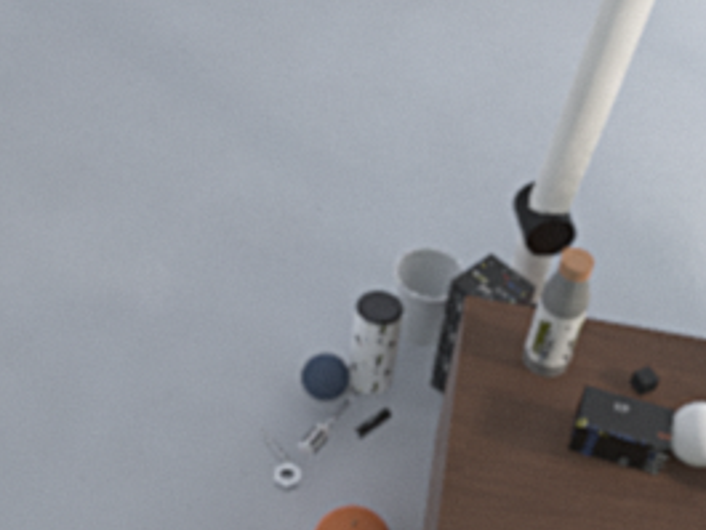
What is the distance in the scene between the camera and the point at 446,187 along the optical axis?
1.50 metres

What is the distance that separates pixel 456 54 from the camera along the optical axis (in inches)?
68.50

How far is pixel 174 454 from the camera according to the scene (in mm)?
1144

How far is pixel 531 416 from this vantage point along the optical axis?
0.92 m

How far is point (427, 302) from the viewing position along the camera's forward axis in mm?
1203
